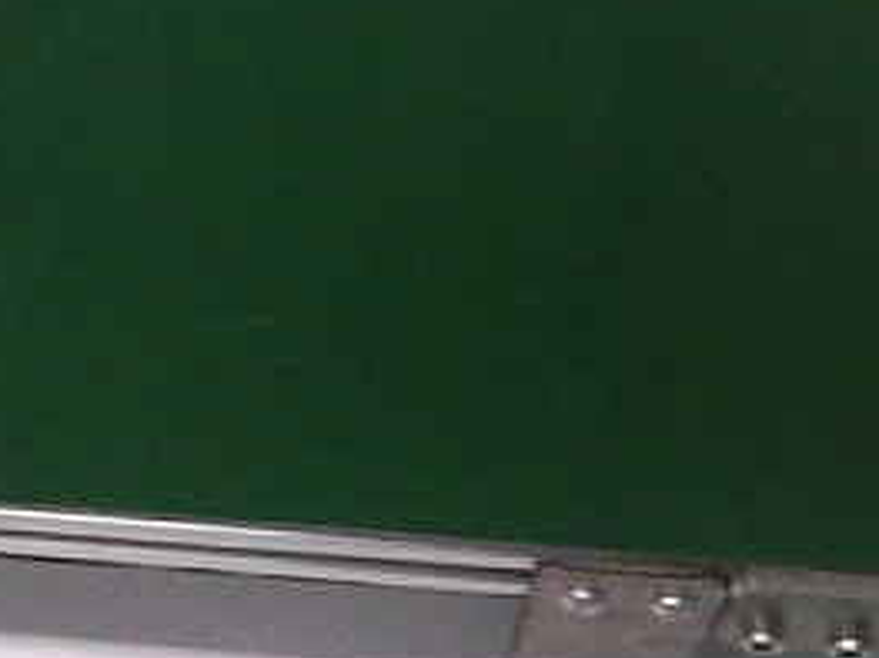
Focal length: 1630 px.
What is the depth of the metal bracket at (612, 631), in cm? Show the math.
Physical size ≈ 3.3 cm
Edges: (521, 627), (708, 636)
Size in pixels = √((708 − 521)² + (636 − 627)²) = 187 px
Distance = focal length × physical size ÷ size in pixels = 1630 × 3.3 ÷ 187 = 28.8 cm
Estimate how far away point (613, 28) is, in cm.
32.7
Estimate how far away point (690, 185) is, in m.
0.31
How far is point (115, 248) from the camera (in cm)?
31.4
